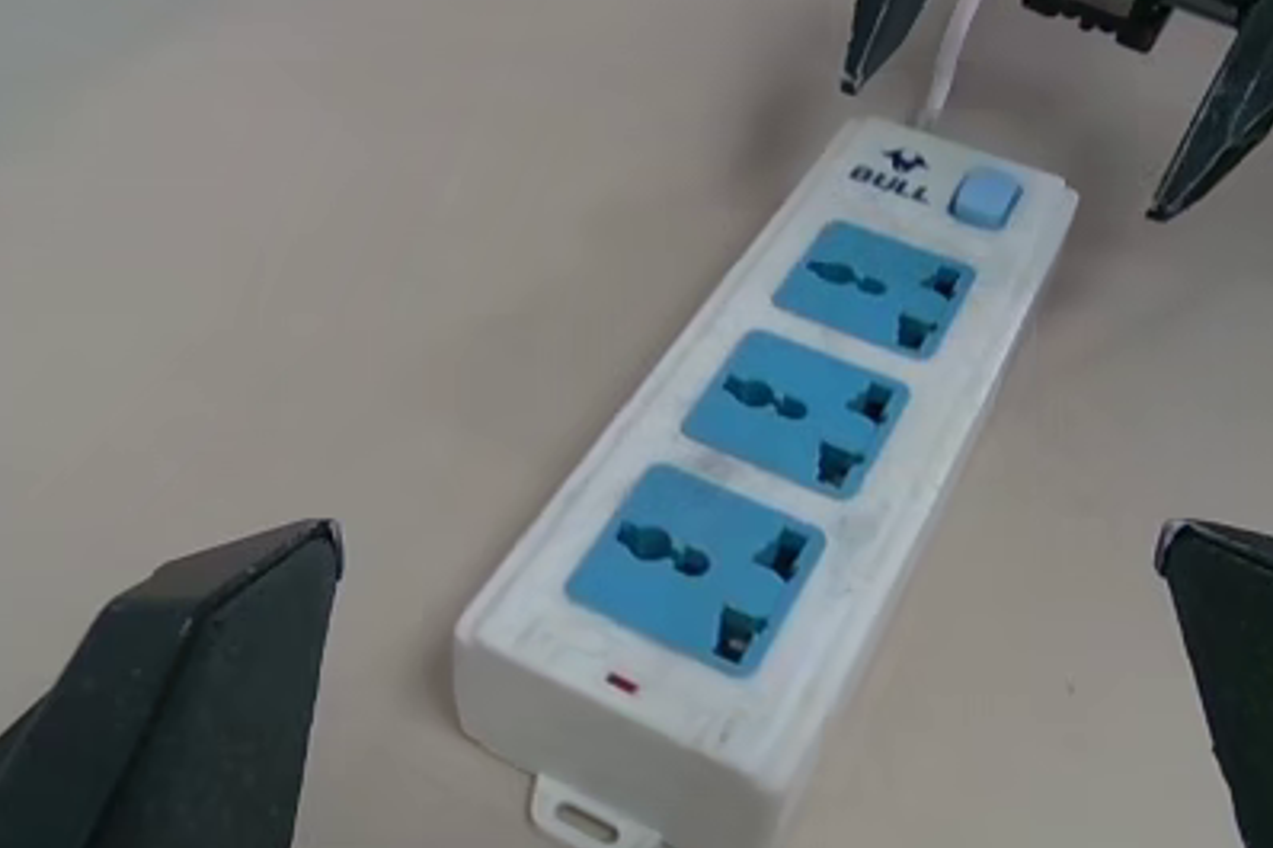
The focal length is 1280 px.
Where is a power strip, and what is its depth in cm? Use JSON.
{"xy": [673, 635], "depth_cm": 19.7}
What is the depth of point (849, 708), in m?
0.233
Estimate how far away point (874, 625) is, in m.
0.204
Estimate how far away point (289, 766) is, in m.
0.091
